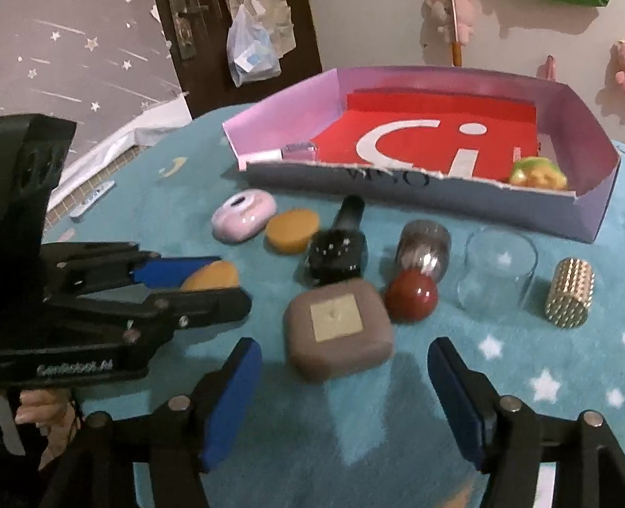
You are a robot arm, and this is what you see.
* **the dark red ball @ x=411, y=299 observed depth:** 5 inches
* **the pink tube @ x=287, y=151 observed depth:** 11 inches
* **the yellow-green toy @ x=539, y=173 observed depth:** 6 inches
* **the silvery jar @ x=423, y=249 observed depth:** 6 inches
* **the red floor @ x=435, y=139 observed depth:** 12 inches
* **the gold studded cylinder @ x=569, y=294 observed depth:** 4 inches
